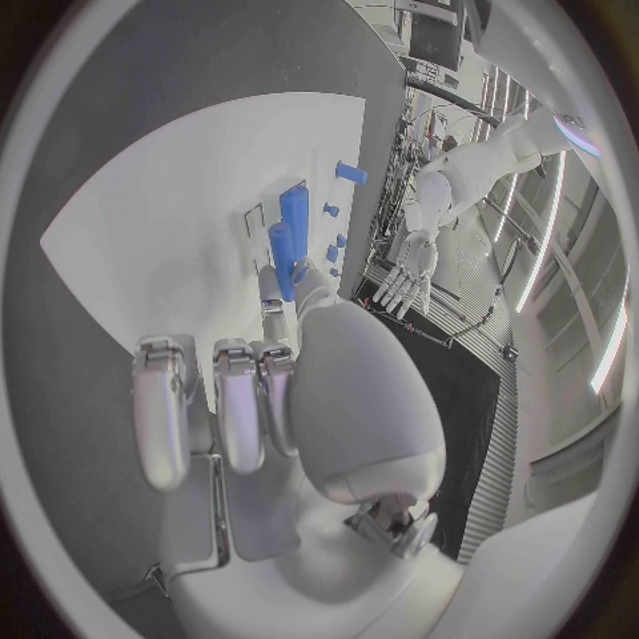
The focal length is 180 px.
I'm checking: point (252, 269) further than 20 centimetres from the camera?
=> No.
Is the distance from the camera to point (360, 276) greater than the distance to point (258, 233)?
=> Yes.
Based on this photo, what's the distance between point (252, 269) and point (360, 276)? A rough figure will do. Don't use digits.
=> Seventy-eight centimetres.
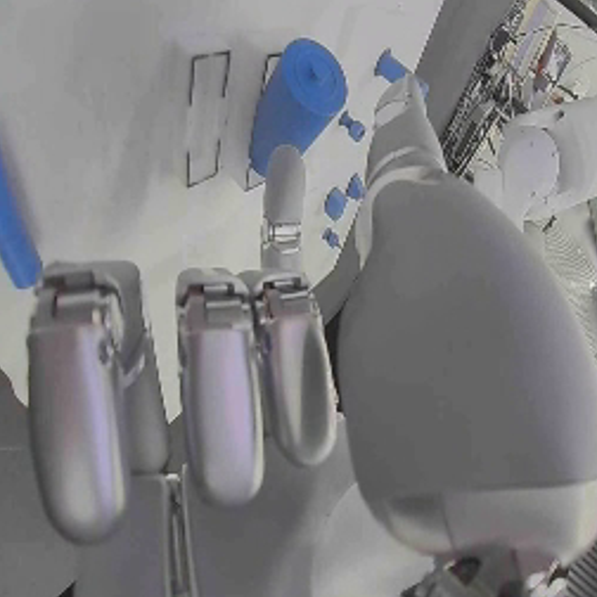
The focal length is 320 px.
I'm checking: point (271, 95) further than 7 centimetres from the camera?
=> Yes.
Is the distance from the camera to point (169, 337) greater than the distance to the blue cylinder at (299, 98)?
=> Yes.
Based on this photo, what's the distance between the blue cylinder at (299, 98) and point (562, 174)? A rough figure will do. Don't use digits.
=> Thirty-six centimetres.
